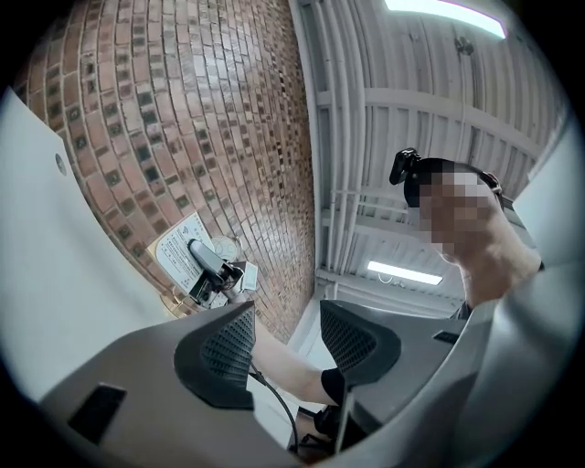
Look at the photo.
The Euclidean distance from the card stand at pixel (174,254) to the point at (337,156) measures 1.63 m.
From where the picture was taken, the point at (208,146) is about 0.48 m away.
Looking through the camera, the card stand at pixel (174,254) is about 0.21 m away.
Measured point to point, the point at (370,139) and the point at (378,249) are 1.64 m apart.
Judging by eye, the point at (378,249) is 2.03 m from the camera.
Judging by eye, the point at (383,183) is 1.51 m from the camera.
